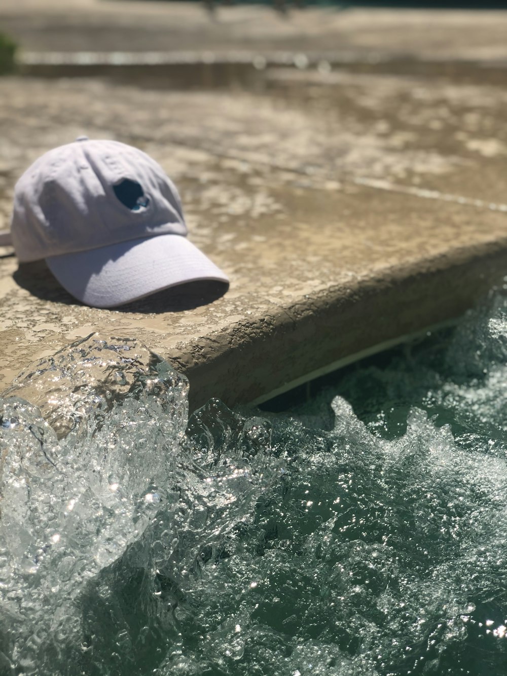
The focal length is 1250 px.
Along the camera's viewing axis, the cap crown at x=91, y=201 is 132.6 cm out.
